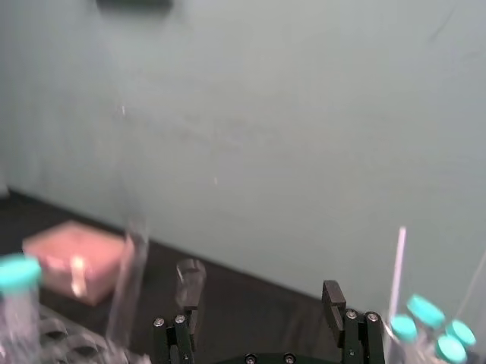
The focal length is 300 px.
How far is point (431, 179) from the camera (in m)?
0.648
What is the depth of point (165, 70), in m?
0.803
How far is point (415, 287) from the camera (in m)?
0.710
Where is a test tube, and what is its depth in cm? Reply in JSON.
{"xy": [120, 320], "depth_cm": 38.3}
